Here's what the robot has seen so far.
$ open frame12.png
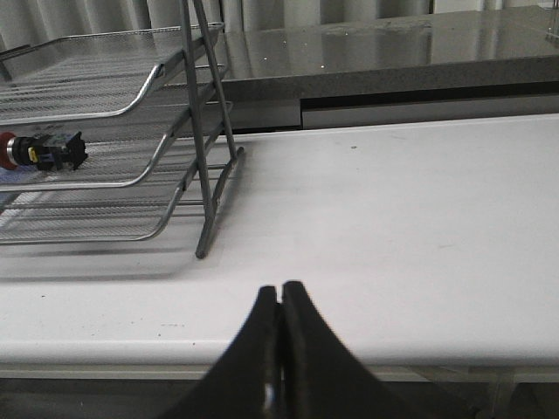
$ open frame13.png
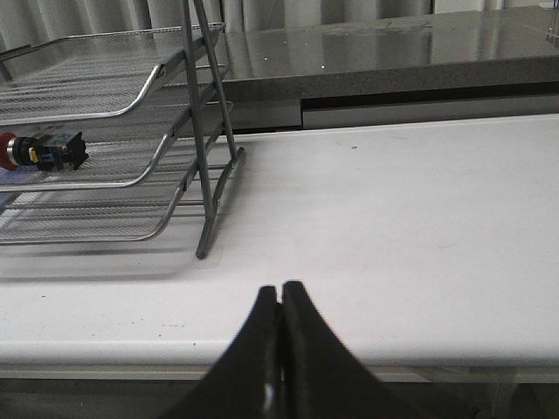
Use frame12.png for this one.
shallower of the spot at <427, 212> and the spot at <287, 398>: the spot at <287, 398>
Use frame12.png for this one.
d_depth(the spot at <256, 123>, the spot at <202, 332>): 15 in
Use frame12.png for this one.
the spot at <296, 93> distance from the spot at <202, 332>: 18 in
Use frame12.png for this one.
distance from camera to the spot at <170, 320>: 14 in
